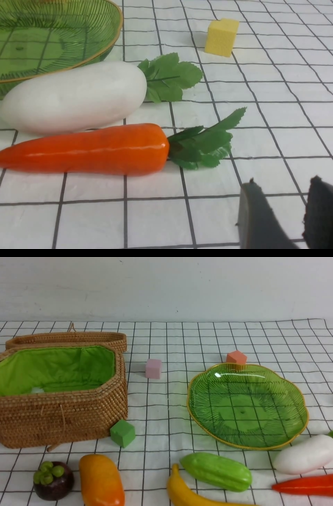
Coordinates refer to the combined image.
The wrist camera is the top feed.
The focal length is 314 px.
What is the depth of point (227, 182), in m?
0.271
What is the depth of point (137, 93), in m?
0.286
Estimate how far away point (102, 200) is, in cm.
25.1
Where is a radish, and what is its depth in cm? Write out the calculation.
Pixel: (75, 96)
Opposite edges: (1, 117), (146, 84)
Size in the image = √((146 − 1)² + (117 − 84)²) = 149 px
Physical size ≈ 13.2 cm
Depth = focal length × physical size / size in the image = 314 × 13.2 / 149 = 27.8 cm
